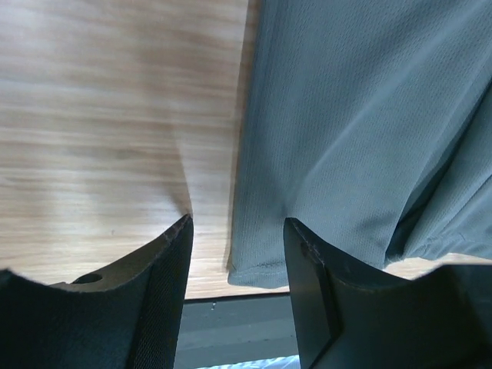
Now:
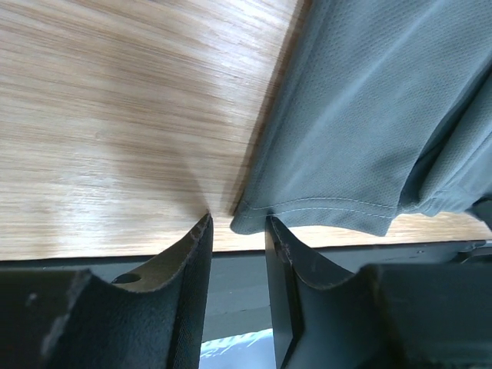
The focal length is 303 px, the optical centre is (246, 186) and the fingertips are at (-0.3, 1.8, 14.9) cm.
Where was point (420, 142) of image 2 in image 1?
[395, 208]
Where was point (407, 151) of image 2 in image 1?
[387, 215]
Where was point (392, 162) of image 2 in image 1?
[373, 224]
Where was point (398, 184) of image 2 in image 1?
[381, 244]
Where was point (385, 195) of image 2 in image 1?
[370, 254]
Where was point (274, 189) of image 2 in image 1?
[260, 253]
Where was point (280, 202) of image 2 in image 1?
[270, 263]
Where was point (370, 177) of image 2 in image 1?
[353, 237]
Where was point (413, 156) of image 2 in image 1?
[392, 219]
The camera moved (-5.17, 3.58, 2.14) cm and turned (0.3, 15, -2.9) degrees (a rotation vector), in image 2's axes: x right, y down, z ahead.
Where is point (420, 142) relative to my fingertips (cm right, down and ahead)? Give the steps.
In image 1: (395, 208)
Lens distortion: small
Corrected for the turn = (395, 208) rotated by (-0.3, -15, 2.9) degrees = (305, 213)
Shift in x = 305 - 420 = -115 px
Pixels from centre = 305 - 246 = 59 px
Depth = (focal length × move right - pixels from centre × move ahead) / shift = (303 × (-5.17) - 59 × 2.14) / (-115) = (-1566.51 - 126.26) / (-115) = -1692.77 / (-115) = 14.7 cm
Right of the camera = (x - centre x) × depth / focal length = (420 - 246) × 14.7 / 303 = 8.4 cm
Down from the camera = (y - centre y) × depth / focal length = (142 - 186) × 14.7 / 303 = -2.1 cm
Offset = (right, down, depth) - fingertips = (8.4, -2.1, 14.7) - (-0.3, 1.8, 14.9) = (8.7, -3.9, -0.2) cm
Between the fingers? no
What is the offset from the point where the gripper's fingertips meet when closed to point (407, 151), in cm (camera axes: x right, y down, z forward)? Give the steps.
In image 1: (387, 215)
Lens distortion: small
Corrected for the turn = (387, 215) rotated by (-0.3, -15, 2.9) degrees = (298, 219)
Shift in x = 298 - 407 = -109 px
Pixels from centre = 298 - 246 = 52 px
Depth = (focal length × move right - pixels from centre × move ahead) / shift = (303 × (-5.17) - 52 × 2.14) / (-109) = (-1566.51 - 111.28) / (-109) = -1677.79 / (-109) = 15.4 cm
Right of the camera = (x - centre x) × depth / focal length = (407 - 246) × 15.4 / 303 = 8.2 cm
Down from the camera = (y - centre y) × depth / focal length = (151 - 186) × 15.4 / 303 = -1.8 cm
Offset = (right, down, depth) - fingertips = (8.2, -1.8, 15.4) - (-0.3, 1.8, 14.9) = (8.5, -3.6, 0.5) cm
Between the fingers? no
